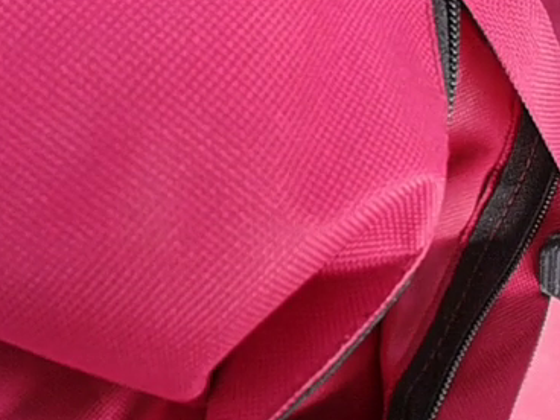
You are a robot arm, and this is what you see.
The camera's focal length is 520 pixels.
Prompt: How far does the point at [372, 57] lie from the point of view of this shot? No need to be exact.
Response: 9 centimetres

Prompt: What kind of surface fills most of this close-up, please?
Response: Woven pink fabric

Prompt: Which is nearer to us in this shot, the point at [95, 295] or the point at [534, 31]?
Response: The point at [95, 295]

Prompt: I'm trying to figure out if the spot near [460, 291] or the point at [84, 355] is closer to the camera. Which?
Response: The point at [84, 355]

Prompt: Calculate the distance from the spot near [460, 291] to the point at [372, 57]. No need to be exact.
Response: 7 centimetres

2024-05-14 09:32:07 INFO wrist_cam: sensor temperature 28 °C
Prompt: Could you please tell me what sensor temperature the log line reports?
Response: The log reports a sensor temperature of 28 °C.

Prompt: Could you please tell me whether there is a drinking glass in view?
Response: No, there isn't.

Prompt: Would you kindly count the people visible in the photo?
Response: None

